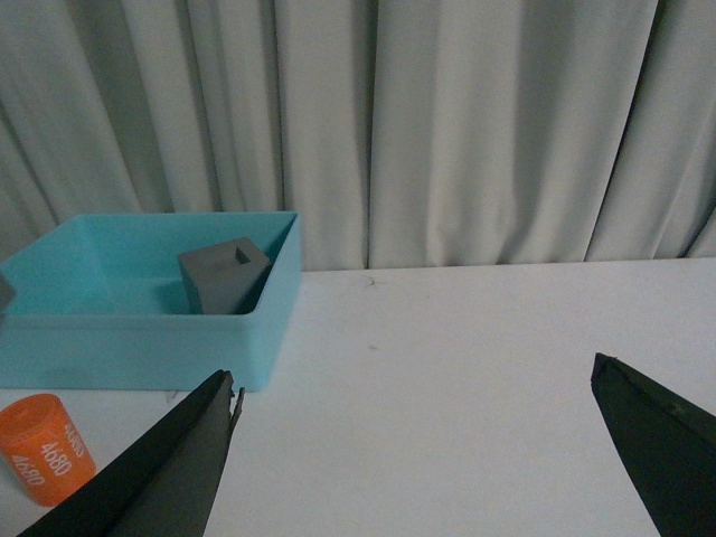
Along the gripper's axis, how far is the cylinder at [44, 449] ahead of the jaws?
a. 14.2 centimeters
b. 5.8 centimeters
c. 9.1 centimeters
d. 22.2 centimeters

a

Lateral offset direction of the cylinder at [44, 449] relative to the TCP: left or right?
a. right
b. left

b

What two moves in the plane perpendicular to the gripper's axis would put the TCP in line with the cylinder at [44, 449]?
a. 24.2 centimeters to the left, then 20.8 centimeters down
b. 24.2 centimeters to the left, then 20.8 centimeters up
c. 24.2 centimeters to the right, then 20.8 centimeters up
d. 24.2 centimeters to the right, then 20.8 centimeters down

a

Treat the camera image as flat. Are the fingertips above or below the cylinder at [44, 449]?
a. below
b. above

b

